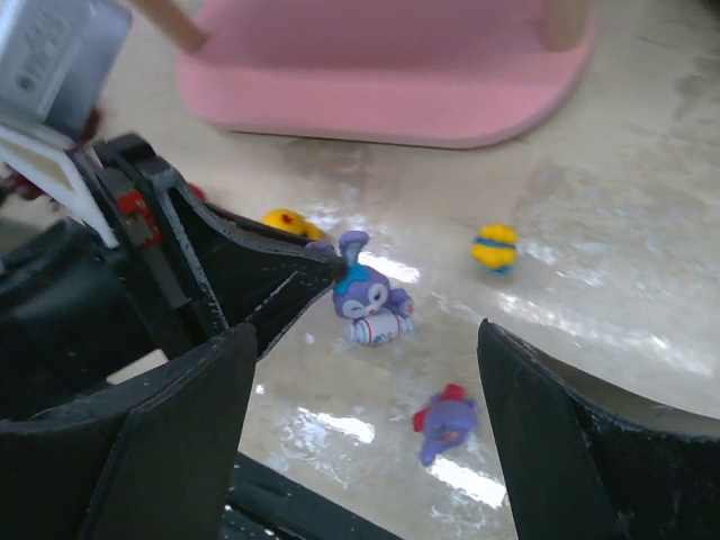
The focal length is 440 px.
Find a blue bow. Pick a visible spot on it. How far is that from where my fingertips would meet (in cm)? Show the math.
Where the fingertips would meet: pixel (364, 330), depth ≈ 14.9 cm
Blue bow: pixel (358, 272), depth ≈ 25.1 cm
Forward = object depth - fingertip depth = 25.1 - 14.9 = 10.2 cm
Right of the fingertips ≈ -0.5 cm
Down from the fingertips ≈ -2.0 cm
Distance = √(forward² + right² + down²) = √(10.2² + (-0.5)² + (-2.0)²) = 10.4 cm
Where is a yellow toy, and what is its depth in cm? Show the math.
Pixel: (493, 248)
Edge pixels: (493, 272), (496, 224)
Size in the image = √((496 - 493)² + (272 - 224)²) = 48 px
Actual size ≈ 3.2 cm
Distance = focal length · actual size / size in the image = 440 · 3.2 / 48 = 29.3 cm
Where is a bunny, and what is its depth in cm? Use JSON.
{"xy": [363, 295], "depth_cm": 25.3}
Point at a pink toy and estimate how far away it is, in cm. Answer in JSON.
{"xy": [456, 73], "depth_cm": 34.6}
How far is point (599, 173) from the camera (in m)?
0.32
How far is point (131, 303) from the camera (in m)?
0.15
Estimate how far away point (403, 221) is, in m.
0.36
